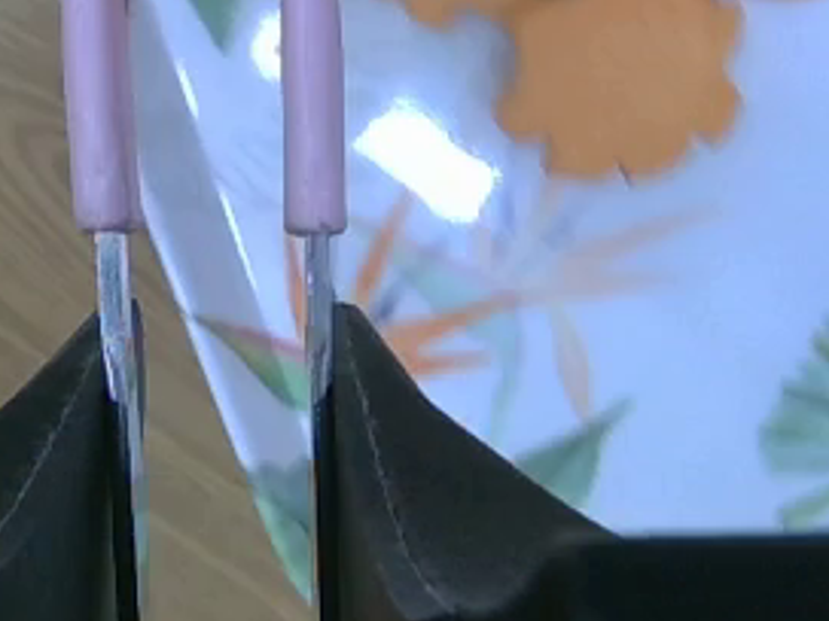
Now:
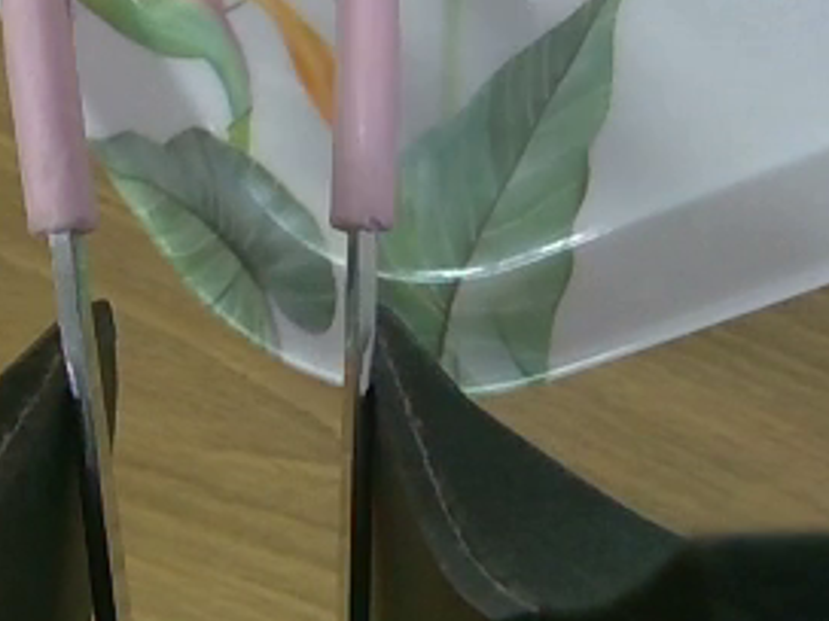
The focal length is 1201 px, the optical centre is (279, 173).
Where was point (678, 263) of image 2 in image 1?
hidden
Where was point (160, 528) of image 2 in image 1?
out of view
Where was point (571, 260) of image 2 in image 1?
hidden
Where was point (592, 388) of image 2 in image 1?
out of view
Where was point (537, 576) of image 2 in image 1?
on the gripper
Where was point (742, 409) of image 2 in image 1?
out of view
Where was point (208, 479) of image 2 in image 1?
out of view
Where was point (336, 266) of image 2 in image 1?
hidden
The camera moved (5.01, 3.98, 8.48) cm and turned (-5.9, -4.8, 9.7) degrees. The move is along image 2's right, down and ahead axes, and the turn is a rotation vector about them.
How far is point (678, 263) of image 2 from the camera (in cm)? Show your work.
In image 1: hidden, so can't triangulate
Depth ≈ 18.4 cm
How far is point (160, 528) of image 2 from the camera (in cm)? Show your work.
In image 1: out of view, so can't triangulate
Depth ≈ 23.5 cm
